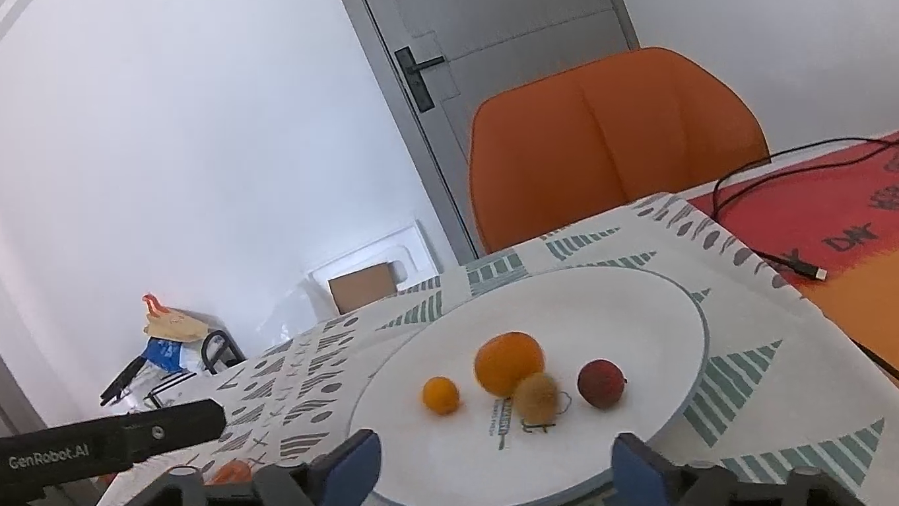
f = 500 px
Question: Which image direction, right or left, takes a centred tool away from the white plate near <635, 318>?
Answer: Left.

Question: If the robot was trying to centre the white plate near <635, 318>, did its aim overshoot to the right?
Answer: No.

